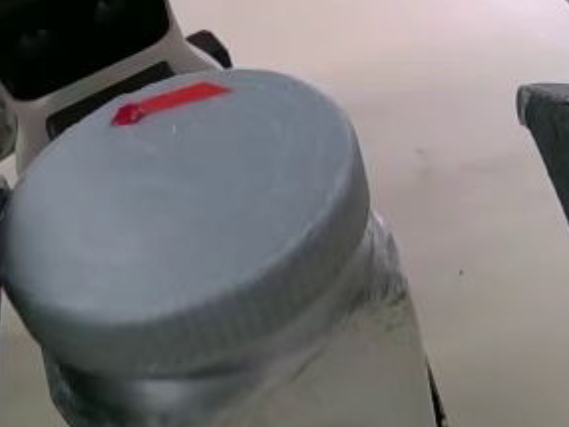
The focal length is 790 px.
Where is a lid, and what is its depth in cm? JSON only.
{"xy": [168, 235], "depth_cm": 9.2}
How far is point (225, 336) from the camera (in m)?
0.08
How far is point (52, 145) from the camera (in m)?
0.12
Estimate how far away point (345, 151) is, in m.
0.10
